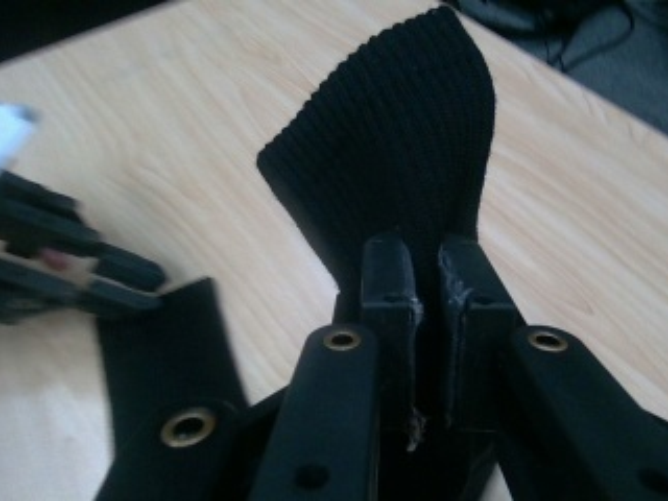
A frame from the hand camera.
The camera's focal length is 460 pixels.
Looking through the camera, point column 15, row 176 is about 26 centimetres away.
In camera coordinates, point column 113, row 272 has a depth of 28 centimetres.
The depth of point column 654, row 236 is 31 centimetres.
